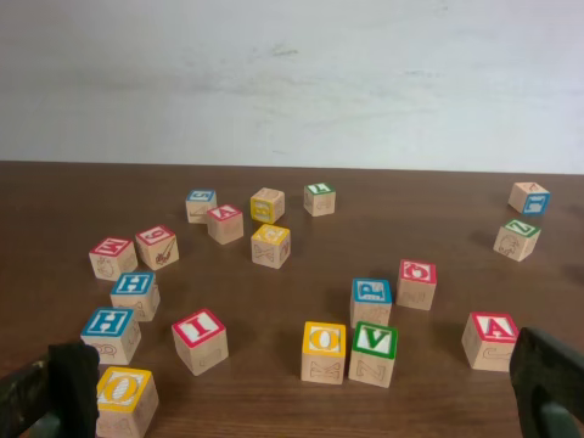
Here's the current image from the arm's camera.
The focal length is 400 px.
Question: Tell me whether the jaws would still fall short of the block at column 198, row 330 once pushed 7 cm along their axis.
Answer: Yep

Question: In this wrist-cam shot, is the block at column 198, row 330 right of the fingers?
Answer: Nope

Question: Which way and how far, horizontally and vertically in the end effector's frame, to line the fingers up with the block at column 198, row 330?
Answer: Left 6.8 cm, down 12.6 cm

